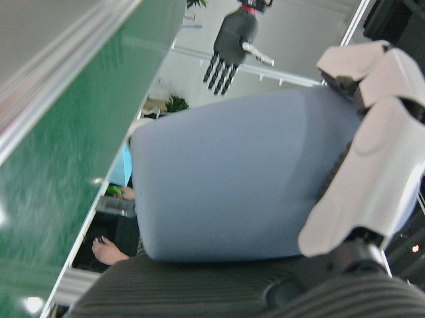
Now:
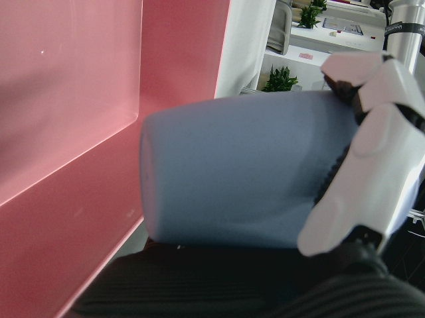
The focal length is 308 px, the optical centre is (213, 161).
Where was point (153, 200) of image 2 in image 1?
moved
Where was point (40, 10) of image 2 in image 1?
out of view
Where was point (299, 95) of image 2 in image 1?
moved
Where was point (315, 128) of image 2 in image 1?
moved
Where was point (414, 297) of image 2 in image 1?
on the gripper
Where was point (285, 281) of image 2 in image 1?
on the gripper
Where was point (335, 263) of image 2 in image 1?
on the gripper
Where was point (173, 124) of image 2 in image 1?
moved
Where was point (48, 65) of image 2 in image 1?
out of view
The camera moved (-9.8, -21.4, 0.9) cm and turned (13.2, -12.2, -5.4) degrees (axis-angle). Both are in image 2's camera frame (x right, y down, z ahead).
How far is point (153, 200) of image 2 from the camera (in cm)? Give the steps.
Same point in image 1: it moved, so can't triangulate
Depth by eye ≈ 9.8 cm
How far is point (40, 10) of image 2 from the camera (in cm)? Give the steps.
Same point in image 1: out of view, so can't triangulate
Depth by eye ≈ 23.4 cm
